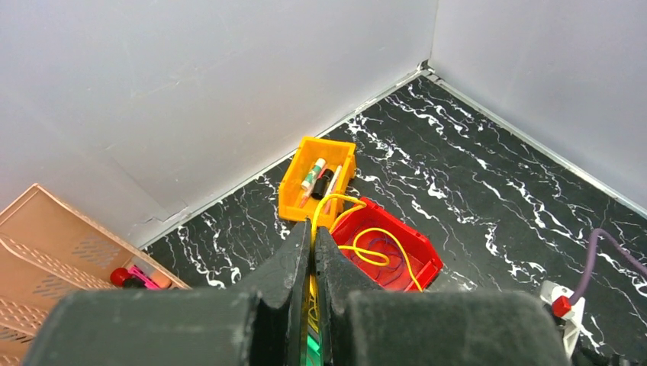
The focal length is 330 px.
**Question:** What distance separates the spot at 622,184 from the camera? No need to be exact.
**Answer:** The camera is 628 millimetres from the spot at 622,184.

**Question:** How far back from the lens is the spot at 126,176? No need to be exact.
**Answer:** 627 millimetres from the camera.

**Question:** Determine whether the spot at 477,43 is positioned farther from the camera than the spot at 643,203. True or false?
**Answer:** True

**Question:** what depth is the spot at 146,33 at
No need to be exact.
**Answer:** 495 millimetres, roughly.

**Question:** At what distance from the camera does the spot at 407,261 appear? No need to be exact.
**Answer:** The depth is 606 millimetres.

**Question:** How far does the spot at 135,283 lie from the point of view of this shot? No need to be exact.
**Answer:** 647 millimetres.

